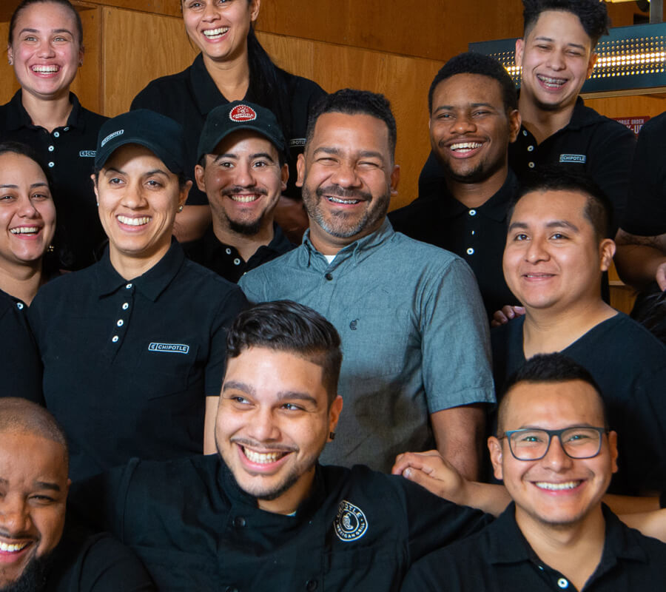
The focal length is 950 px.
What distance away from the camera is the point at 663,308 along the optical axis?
8.14 ft

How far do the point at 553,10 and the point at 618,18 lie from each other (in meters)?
4.55

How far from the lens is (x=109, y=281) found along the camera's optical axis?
2.21 m

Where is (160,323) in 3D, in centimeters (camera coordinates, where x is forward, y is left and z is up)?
(214, 39, -6)

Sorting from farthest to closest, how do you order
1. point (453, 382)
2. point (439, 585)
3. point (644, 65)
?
1. point (644, 65)
2. point (453, 382)
3. point (439, 585)

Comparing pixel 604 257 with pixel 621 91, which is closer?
pixel 604 257

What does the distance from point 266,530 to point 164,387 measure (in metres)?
0.43

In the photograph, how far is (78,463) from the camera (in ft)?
6.79

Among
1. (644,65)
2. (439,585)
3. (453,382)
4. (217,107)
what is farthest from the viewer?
(644,65)

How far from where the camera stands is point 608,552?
177cm

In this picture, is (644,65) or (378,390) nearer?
(378,390)

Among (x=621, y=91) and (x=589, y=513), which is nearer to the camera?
(x=589, y=513)

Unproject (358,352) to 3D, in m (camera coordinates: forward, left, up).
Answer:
(2.23, -0.06, -0.13)

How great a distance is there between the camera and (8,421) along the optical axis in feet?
5.68

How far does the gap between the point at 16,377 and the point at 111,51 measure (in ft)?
8.25

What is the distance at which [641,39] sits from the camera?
456 cm

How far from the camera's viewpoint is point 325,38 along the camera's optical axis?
5414mm

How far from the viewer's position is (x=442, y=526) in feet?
6.23

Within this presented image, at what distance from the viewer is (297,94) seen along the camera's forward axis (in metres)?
3.20

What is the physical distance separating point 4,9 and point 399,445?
10.1 feet

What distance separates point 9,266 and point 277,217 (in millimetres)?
897

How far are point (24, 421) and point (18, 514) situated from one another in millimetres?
174

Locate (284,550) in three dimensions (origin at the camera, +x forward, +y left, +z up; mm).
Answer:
(1807, 92, -484)
